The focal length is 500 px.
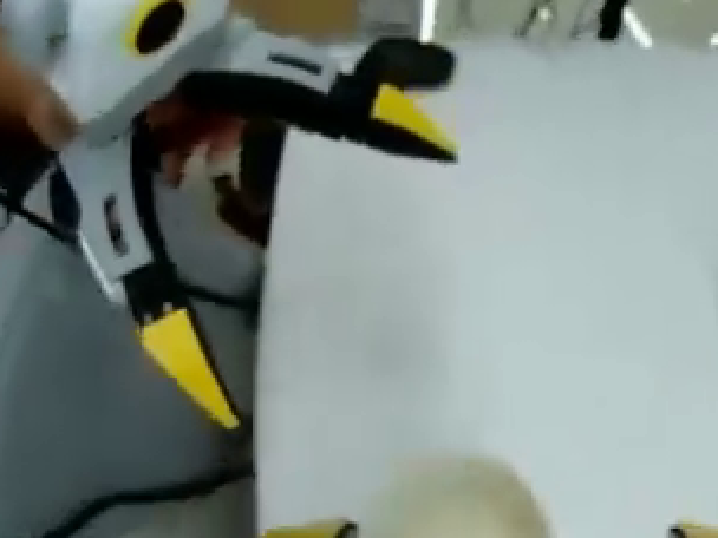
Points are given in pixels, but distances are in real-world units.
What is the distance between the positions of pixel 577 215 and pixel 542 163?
0.196 ft

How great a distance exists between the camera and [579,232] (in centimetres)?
34.3

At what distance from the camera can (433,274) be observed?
340mm

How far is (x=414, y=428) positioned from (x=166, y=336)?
165 mm

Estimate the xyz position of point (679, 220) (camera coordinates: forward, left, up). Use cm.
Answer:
(33.7, -24.9, 4.3)

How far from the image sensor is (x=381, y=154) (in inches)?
16.24

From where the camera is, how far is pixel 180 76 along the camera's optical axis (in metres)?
0.20

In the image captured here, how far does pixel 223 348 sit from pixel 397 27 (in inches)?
74.79

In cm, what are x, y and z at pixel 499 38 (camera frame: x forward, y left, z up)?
(50.1, -14.0, 25.9)

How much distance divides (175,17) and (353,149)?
26.9cm

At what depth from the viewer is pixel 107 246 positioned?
179 mm

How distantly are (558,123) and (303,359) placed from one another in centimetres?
29.7

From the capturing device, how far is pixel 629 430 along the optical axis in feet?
0.84

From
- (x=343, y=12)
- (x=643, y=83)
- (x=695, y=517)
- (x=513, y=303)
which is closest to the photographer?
(x=695, y=517)

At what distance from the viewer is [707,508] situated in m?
0.22

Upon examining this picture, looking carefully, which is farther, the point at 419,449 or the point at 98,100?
the point at 419,449

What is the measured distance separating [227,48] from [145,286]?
0.11m

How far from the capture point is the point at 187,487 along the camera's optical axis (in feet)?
0.88

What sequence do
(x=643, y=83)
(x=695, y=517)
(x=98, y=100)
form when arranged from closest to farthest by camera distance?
(x=98, y=100)
(x=695, y=517)
(x=643, y=83)

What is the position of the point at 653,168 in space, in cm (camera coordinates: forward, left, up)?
(37.0, -24.5, 9.2)

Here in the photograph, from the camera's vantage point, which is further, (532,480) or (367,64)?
(367,64)

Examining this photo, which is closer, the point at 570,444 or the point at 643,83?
the point at 570,444

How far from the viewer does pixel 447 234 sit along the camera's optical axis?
14.07 inches
